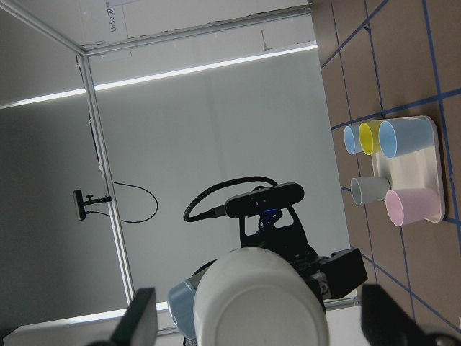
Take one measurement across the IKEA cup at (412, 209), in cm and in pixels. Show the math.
Real size: about 6.5 cm
Edge pixels: (411, 189), (413, 221)
Size in pixels = sqrt((413 - 411)^2 + (221 - 189)^2) = 32 px
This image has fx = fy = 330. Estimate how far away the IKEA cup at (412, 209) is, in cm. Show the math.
Distance from the camera = focal length * real size / size in pixels = 330 * 6.5 / 32 = 67.0 cm
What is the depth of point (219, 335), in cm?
22.7
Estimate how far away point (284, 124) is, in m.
2.234
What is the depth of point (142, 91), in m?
2.259
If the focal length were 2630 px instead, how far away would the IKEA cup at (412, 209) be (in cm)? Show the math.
Distance from the camera = focal length * real size / size in pixels = 2630 * 6.5 / 32 = 534.2 cm
